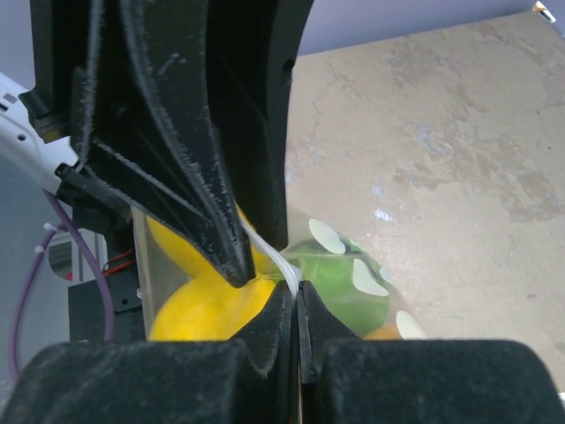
ok so pixel column 67, row 56 and pixel column 117, row 266, which one is further away from the camera in this shot
Answer:
Farther: pixel column 117, row 266
ok so pixel column 346, row 75 and pixel column 26, row 329, which one is further away from the camera in this shot
Answer:
Farther: pixel column 346, row 75
ok so pixel column 469, row 140 and pixel column 244, row 71, which one is further away from the camera in this shot
Answer:
Farther: pixel column 469, row 140
camera to pixel column 518, row 177 distance pls
Give it in cm.
Answer:
It's roughly 50.4 cm from the lens.
How far is pixel column 26, row 329 to pixel column 346, row 75? Give it in cm.
Answer:
Somewhere around 54.7 cm.
I need the actual distance from pixel column 244, row 71 to pixel column 518, row 177, not the on-screen one. Give it in cm.
Answer:
approx 50.3 cm
